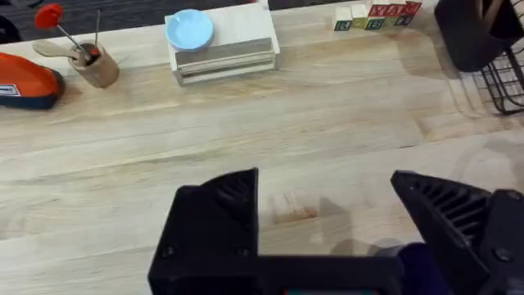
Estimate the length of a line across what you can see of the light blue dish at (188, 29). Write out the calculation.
Physical size ≈ 8.2 cm
Edge pixels: (164, 30), (214, 30)
Size in pixels = 214 - 164 = 50 px
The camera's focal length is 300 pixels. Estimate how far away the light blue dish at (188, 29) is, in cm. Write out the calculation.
Depth = focal length · physical size / size in pixels = 300 · 8.2 / 50 = 49.2 cm
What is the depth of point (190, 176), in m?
0.493
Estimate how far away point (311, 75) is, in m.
0.552
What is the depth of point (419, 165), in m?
0.503
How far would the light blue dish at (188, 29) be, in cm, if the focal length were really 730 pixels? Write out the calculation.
Depth = focal length · physical size / size in pixels = 730 · 8.2 / 50 = 119.7 cm
